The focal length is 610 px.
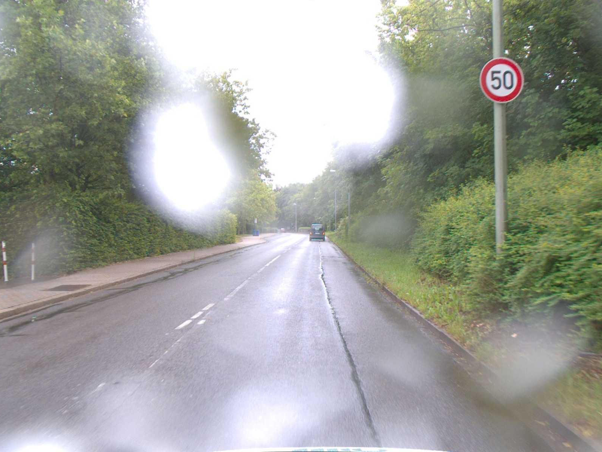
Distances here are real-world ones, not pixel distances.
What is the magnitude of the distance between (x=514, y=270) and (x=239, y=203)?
235ft

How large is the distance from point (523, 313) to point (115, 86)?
13792 millimetres

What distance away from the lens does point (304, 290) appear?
14.3m

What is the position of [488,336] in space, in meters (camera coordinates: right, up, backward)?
(2.42, -1.35, -7.79)

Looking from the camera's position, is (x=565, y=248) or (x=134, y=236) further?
(x=134, y=236)

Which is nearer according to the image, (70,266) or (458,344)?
(458,344)

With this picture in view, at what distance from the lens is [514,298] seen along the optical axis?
7.20 meters

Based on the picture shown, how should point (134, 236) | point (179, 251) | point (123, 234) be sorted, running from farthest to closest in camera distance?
point (179, 251), point (134, 236), point (123, 234)

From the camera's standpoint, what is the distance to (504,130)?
18173 millimetres

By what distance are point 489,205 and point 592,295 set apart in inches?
201

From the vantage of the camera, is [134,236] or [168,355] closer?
[168,355]

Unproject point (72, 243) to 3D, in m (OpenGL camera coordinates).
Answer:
(-7.10, -0.53, -19.01)

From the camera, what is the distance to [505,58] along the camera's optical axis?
8.19 meters

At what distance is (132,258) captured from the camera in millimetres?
25196

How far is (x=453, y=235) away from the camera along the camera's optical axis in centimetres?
1178

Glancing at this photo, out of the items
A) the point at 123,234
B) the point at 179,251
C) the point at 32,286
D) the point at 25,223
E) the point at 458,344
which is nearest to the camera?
the point at 458,344

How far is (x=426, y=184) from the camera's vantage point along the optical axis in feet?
66.6

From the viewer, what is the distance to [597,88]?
17135 millimetres

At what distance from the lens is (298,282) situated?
16057 millimetres

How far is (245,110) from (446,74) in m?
34.9

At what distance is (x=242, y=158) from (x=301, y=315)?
31594mm

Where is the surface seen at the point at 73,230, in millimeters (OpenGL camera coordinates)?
(-7050, -136, -18890)

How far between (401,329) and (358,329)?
2.13 ft
